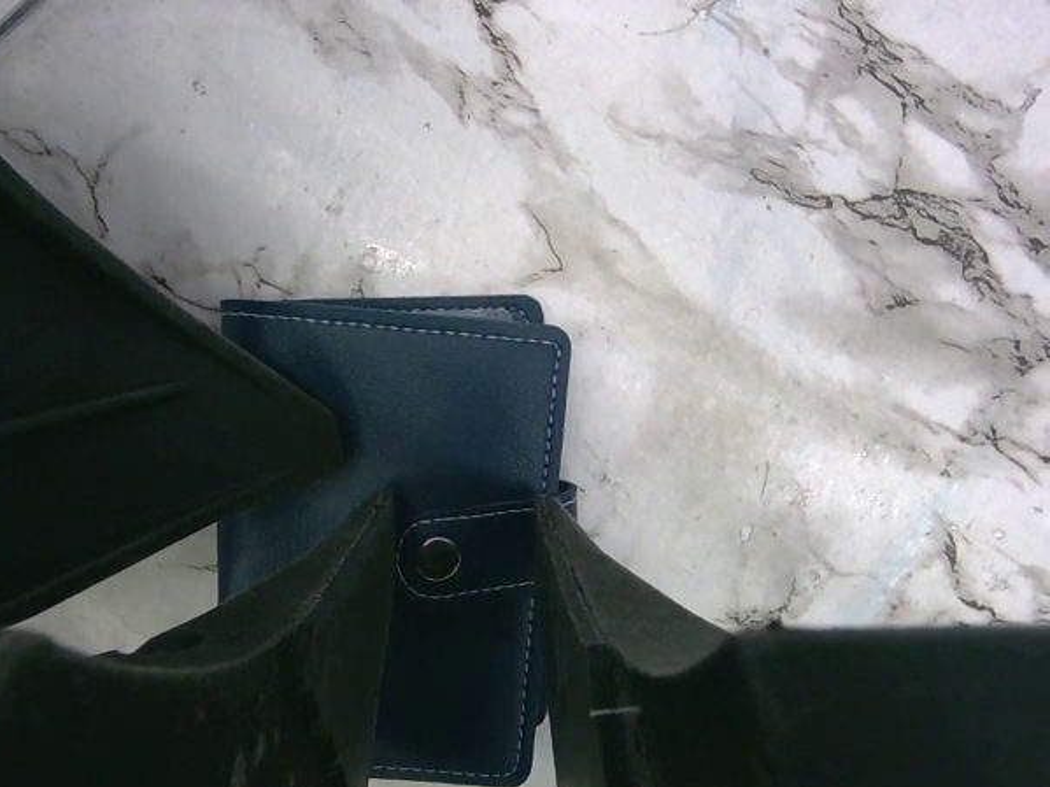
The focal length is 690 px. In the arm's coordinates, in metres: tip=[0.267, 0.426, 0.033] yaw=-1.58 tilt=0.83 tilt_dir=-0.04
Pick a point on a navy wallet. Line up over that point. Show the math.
Navy wallet: pixel (444, 389)
Spot straight below the gripper: (467, 515)
Error right in the image ≈ -0.004 m
Error up in the image ≈ 0.028 m
Image right, in the arm's axes = (cos(yaw), sin(yaw)) = (cos(-1.58), sin(-1.58)) = (-0.009, -1.000)
Image up, in the arm's axes = (-sin(yaw), cos(yaw)) = (1.000, -0.009)
Move = error right × image right + error up × image up = -0.004 × (-0.009, -1.000) + 0.028 × (1.000, -0.009) = (0.028, 0.004) m
Target = tip + move = (0.267, 0.426) + (0.028, 0.004) = (0.295, 0.430) m
Distance to move = √(0.028² + 0.004²) = 0.028 m
Lined up before the move (within 0.02 m)? 0.028 ≥ 0.02, so no
